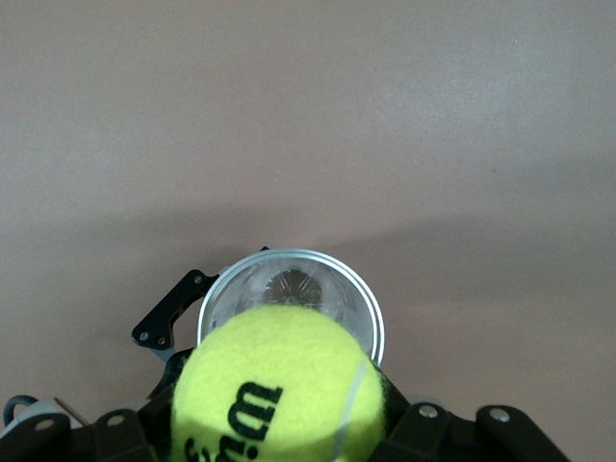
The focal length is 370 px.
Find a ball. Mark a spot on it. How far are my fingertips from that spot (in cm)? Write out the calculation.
Where the fingertips would meet: pixel (285, 368), depth ≈ 16.4 cm
Ball: pixel (279, 387), depth ≈ 9.7 cm
Ahead = object depth - fingertip depth = 9.7 - 16.4 = -6.7 cm
Right of the fingertips ≈ 0.3 cm
Down from the fingertips ≈ -1.9 cm
Straight-line distance = sqrt(ahead^2 + right^2 + down^2) = sqrt((-6.7)^2 + 0.3^2 + (-1.9)^2) = 7.0 cm
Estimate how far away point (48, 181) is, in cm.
34.5
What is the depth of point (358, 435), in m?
0.100
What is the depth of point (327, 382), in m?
0.101
